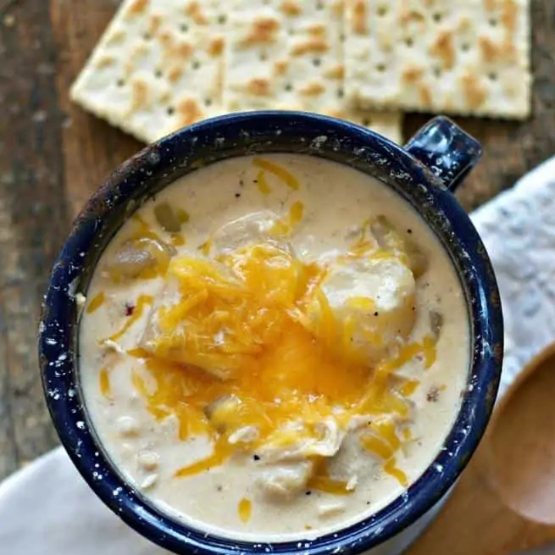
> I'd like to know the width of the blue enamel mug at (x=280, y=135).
Approx. 108mm.
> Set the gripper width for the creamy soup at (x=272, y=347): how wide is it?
Approx. 90mm.
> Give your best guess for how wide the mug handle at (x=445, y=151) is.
Approx. 16mm.
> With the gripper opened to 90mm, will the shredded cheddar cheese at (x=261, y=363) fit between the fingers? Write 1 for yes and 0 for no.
1
